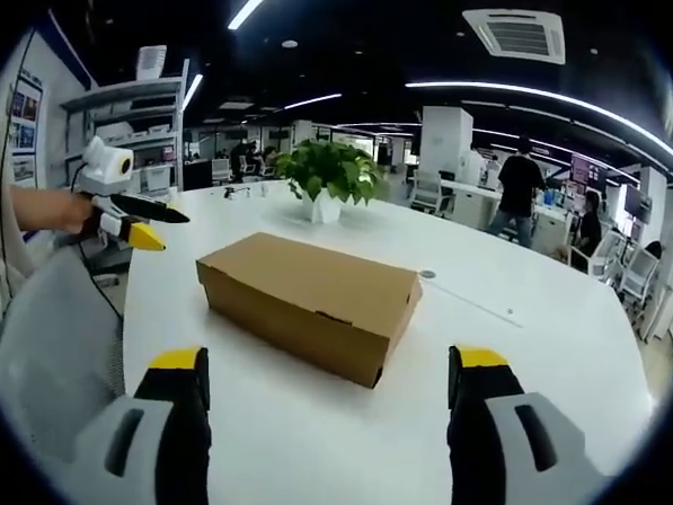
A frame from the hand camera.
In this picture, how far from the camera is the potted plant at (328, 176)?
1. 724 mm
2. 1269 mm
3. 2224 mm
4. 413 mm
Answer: 1
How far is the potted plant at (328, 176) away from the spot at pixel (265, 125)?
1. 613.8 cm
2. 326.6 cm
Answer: 1
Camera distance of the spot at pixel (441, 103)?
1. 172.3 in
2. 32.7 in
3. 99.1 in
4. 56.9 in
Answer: 1
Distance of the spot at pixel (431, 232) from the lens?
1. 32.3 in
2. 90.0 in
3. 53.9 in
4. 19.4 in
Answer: 1
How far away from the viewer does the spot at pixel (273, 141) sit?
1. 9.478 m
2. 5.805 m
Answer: 2
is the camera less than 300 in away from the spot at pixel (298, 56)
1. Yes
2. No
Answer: 1
